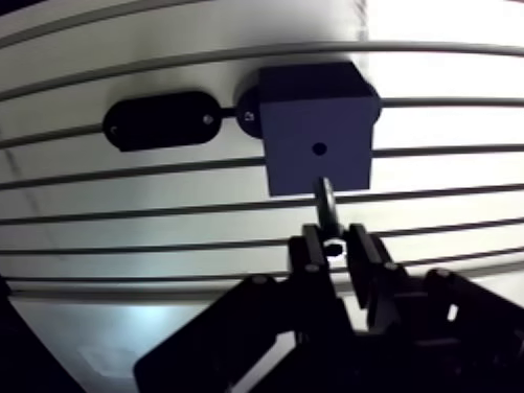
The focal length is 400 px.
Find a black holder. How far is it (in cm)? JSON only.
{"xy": [161, 119], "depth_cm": 31.4}
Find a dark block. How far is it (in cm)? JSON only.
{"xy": [318, 125], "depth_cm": 25.6}
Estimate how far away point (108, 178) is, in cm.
36.9
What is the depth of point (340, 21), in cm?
27.7
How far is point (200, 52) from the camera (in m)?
0.30
